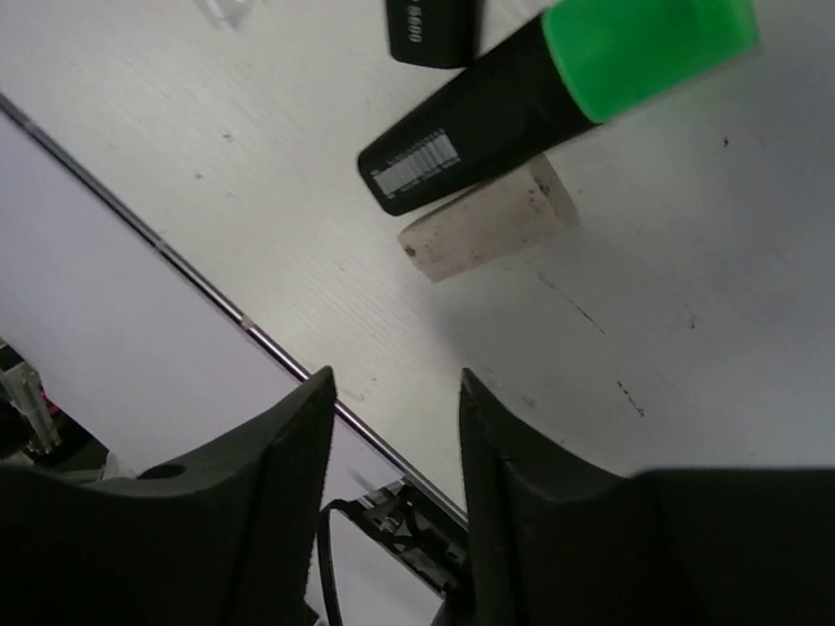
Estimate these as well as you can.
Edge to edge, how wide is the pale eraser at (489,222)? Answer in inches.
Something like 0.8 in.

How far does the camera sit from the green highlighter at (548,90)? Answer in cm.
Its depth is about 11.2 cm.

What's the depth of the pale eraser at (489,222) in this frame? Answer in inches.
The depth is 5.8 in.

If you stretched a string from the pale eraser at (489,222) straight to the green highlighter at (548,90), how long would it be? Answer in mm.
Roughly 42 mm in a straight line.

